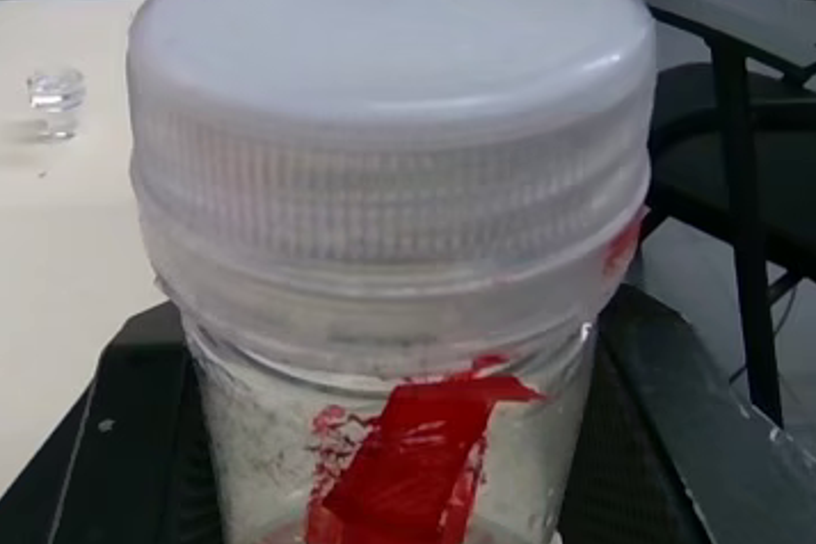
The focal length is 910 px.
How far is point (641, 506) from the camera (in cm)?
6.2
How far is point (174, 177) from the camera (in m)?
0.059
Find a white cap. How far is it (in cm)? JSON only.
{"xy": [389, 124], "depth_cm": 5.2}
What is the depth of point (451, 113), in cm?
5.2
